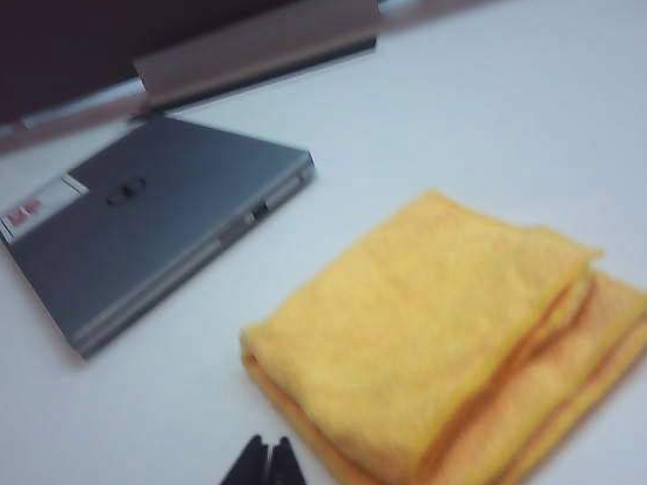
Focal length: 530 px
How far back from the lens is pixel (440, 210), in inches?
~12.5 inches

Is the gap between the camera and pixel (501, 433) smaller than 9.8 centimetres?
No

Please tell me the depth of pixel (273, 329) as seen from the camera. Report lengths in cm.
~28.2 centimetres

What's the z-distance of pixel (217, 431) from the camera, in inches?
~10.9 inches

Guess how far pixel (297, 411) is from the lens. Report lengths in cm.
~25.8 centimetres

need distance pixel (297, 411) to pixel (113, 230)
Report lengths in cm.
~27.6 centimetres

